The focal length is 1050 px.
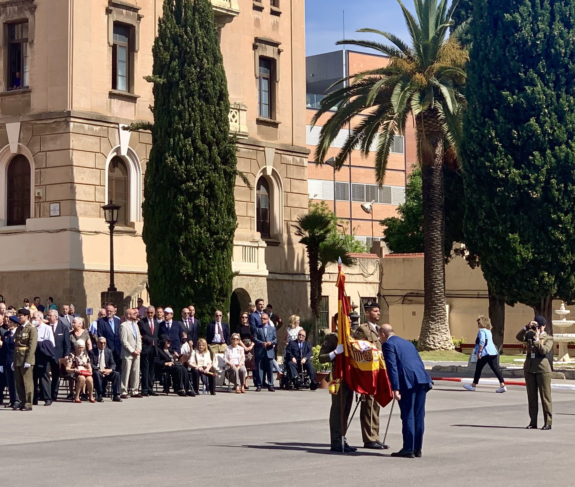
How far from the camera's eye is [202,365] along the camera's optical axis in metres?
22.6

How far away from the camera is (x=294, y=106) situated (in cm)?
3978

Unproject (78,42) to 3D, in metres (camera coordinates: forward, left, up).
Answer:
(31.44, 6.25, 6.01)

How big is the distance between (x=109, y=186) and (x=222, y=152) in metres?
4.29

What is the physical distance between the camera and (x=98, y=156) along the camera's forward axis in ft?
106

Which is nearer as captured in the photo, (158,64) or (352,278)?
(158,64)

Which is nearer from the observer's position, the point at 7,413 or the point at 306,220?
the point at 7,413

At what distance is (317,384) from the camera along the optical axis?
24359 millimetres

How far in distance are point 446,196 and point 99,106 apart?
14990mm

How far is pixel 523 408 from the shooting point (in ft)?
63.2

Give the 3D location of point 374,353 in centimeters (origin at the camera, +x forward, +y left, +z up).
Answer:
(1284, -106, -135)

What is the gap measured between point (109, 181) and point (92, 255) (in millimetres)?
2709

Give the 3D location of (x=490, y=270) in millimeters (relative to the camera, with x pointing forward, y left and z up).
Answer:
(30453, -5904, -790)

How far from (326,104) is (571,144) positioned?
29.2ft

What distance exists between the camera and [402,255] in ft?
157

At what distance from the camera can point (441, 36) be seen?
3428cm

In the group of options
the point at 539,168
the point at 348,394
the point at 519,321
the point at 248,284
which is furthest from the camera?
the point at 519,321

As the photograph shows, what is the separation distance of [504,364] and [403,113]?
858cm

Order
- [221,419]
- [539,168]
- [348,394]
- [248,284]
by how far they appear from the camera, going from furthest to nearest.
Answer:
[248,284] > [539,168] > [221,419] > [348,394]

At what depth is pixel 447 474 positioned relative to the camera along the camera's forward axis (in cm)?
1077

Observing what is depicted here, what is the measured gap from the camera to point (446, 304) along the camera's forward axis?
4425cm

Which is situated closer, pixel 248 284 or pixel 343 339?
pixel 343 339

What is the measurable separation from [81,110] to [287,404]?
1498 centimetres
